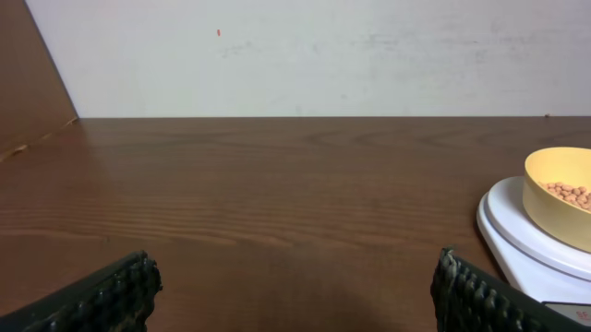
I'd like to know the distance between the spot at pixel (390, 178) and the bowl near (554, 217). In cm, please.
18.8 centimetres

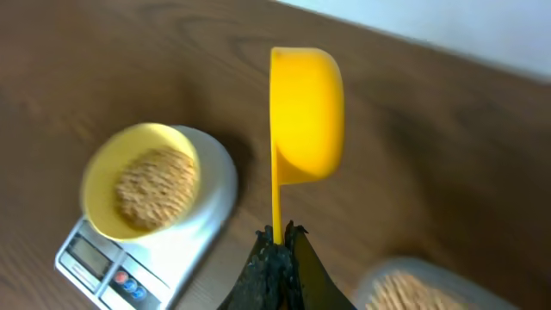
I'd like to know the distance between the spot at pixel (15, 255) and the bright yellow measuring scoop near (306, 108). In cm, please.
44.1 centimetres

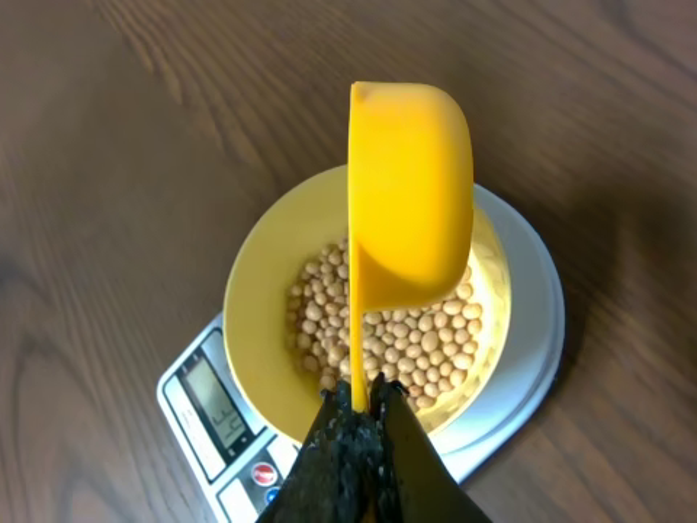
I'd like to know the distance between the spot at pixel (273, 361) and the beans near (397, 333). In cm, please.
5.7 centimetres

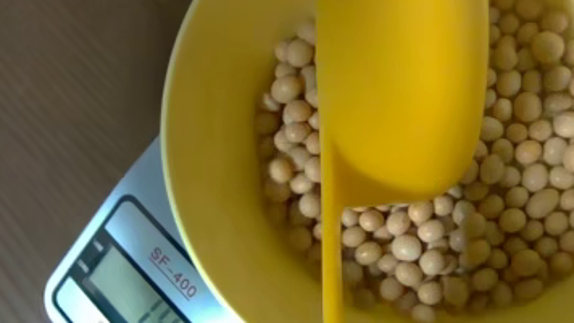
I'd like to know the distance between the spot at pixel (495, 2) and the bright yellow scoop near (403, 65). In cm, please.
5.3 centimetres

